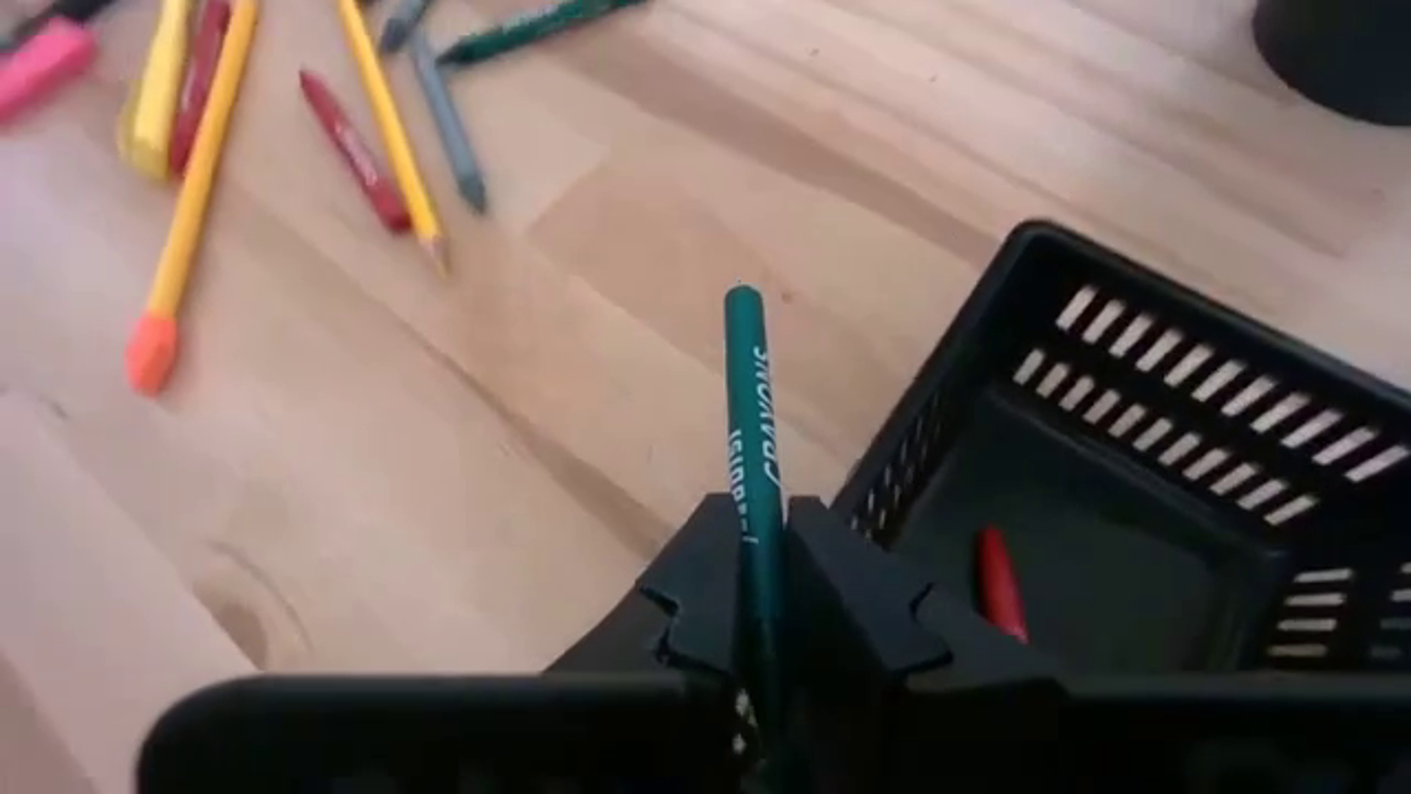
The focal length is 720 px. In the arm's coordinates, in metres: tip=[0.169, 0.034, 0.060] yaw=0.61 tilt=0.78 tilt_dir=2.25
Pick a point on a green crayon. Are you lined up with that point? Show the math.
Green crayon: at (750, 442)
Where the gripper would land, going straight down: (763, 604)
Gap right in the picture ≈ -0.002 m
Gap up in the picture ≈ 0.013 m
Picture right, in the arm's axes = (cos(yaw), sin(yaw)) = (cos(0.61), sin(0.61)) = (0.820, 0.573)
Picture up, in the arm's axes = (-sin(yaw), cos(yaw)) = (-0.573, 0.820)
Move = gap right × picture right + gap up × picture up = -0.002 × (0.820, 0.573) + 0.013 × (-0.573, 0.820) = (-0.009, 0.010) m
Goal = tip + move = (0.169, 0.034) + (-0.009, 0.010) = (0.160, 0.044) m
Length of the move = √((-0.009)² + 0.010²) = 0.013 m
Lined up (within 0.02 m)? 0.013 < 0.02, so yes
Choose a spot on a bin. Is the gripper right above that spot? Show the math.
Bin: at (1147, 475)
Where the gripper would land, going straight down: (763, 604)
Gap right in the picture ≈ 0.103 m
Gap up in the picture ≈ 0.033 m
Picture right, in the arm's axes = (cos(yaw), sin(yaw)) = (cos(0.61), sin(0.61)) = (0.820, 0.573)
Picture up, in the arm's axes = (-sin(yaw), cos(yaw)) = (-0.573, 0.820)
Move = gap right × picture right + gap up × picture up = 0.103 × (0.820, 0.573) + 0.033 × (-0.573, 0.820) = (0.066, 0.086) m
Goal = tip + move = (0.169, 0.034) + (0.066, 0.086) = (0.235, 0.120) m
Length of the move = √(0.066² + 0.086²) = 0.108 m
Lined up (within 0.02 m)? 0.108 ≥ 0.02, so no
